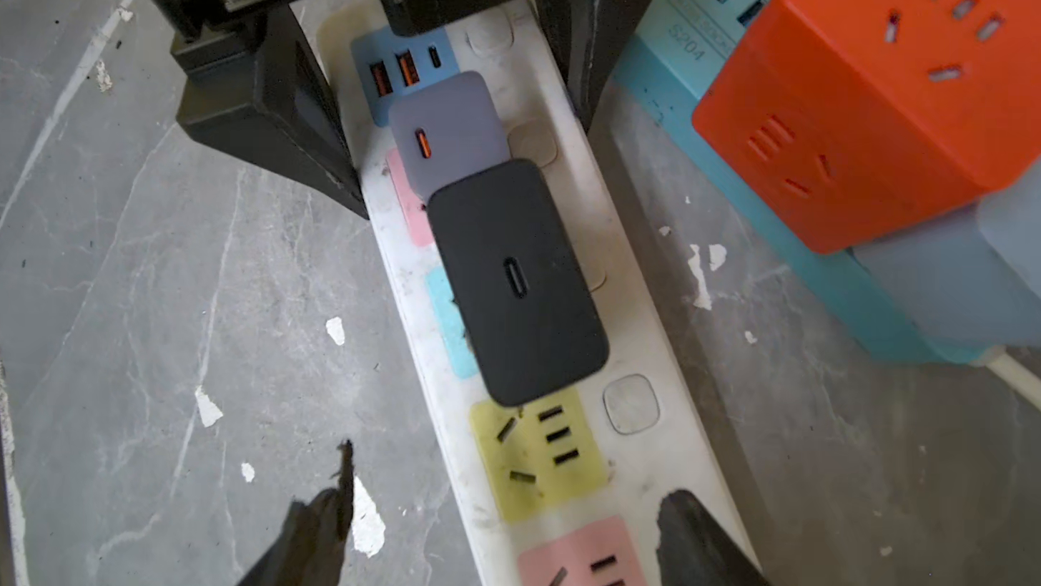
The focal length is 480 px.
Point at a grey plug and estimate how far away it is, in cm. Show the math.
Location: (450, 132)
Opposite edges: (399, 154), (496, 112)
Size in pixels = √((496 - 399)² + (154 - 112)²) = 106 px
Real size ≈ 2.8 cm
Depth = focal length × real size / size in pixels = 480 × 2.8 / 106 = 12.7 cm
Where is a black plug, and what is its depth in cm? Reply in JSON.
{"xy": [520, 282], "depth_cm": 10.6}
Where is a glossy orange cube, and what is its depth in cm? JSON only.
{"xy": [911, 55], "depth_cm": 9.9}
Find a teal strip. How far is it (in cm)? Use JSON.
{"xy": [679, 40], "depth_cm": 16.9}
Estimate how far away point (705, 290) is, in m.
0.182
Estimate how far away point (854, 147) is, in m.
0.113
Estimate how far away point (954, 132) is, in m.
0.096
